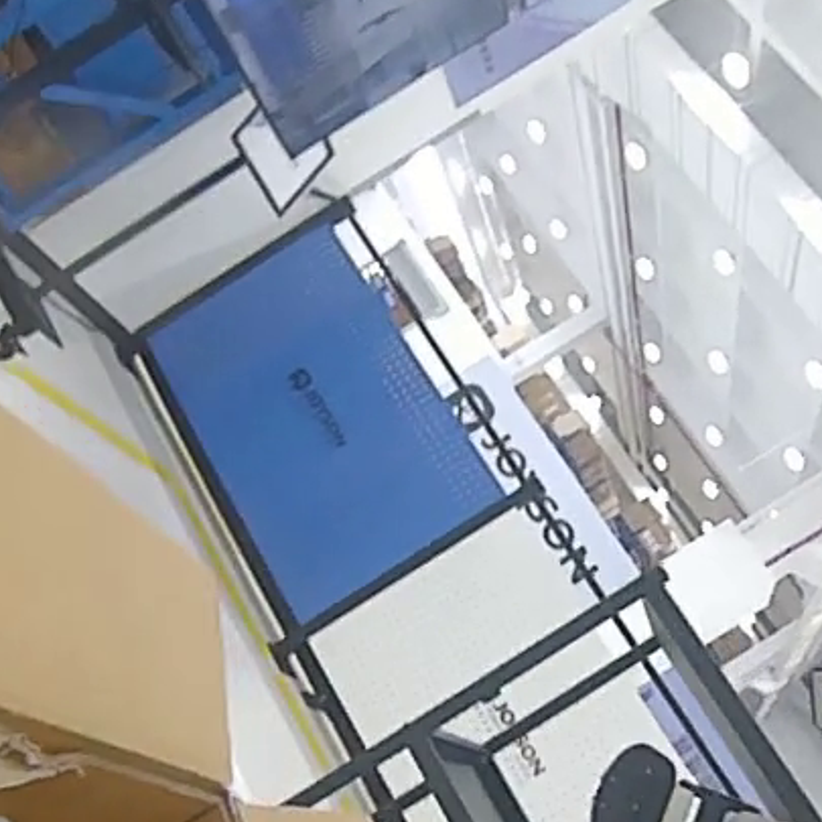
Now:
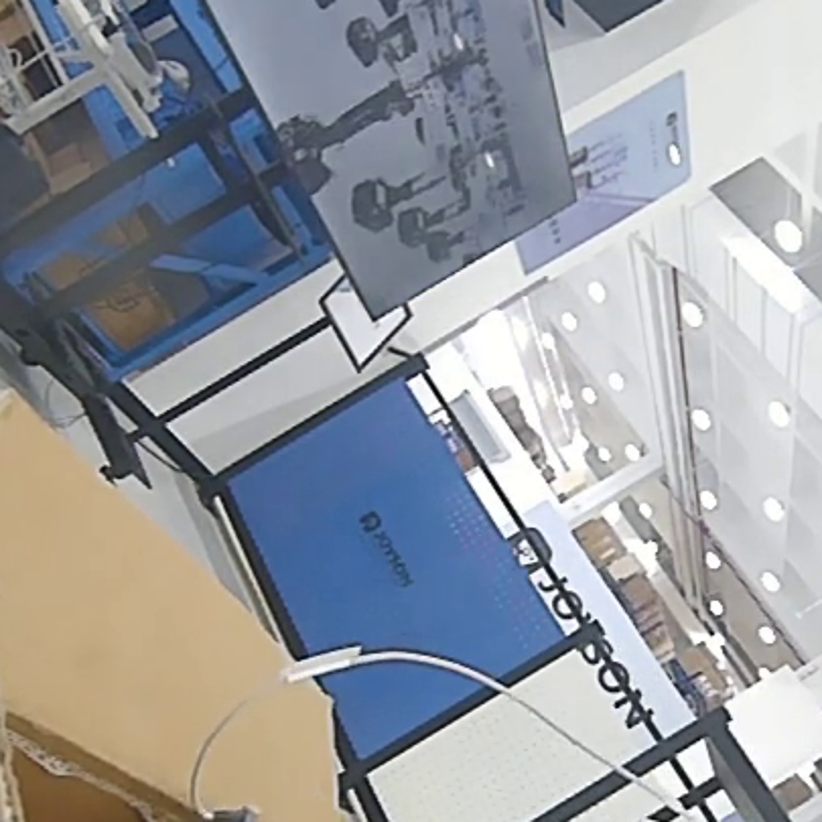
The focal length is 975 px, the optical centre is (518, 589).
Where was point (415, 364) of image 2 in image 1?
[340, 208]
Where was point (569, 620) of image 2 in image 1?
[510, 478]
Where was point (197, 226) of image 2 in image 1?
[89, 50]
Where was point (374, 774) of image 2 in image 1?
[315, 638]
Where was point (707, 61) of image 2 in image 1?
out of view
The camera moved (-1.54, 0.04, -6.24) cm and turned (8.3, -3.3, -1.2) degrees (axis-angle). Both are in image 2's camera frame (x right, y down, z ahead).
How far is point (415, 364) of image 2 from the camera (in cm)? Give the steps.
Match in image 1: (340, 208)
Lens distortion: small
Without the rotation = (340, 208) rotated by (-8.3, 3.3, 1.2) degrees = (410, 363)
Parallax in x = 410 - 415 = -5 px, too small to triangulate
Estimated depth ~ 440.2 cm
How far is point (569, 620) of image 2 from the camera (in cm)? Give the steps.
Match in image 1: (510, 478)
Lens distortion: small
Without the rotation = (510, 478) rotated by (-8.3, 3.3, 1.2) degrees = (567, 620)
Parallax in x = 567 - 569 = -2 px, too small to triangulate
Estimated depth ~ 382.8 cm
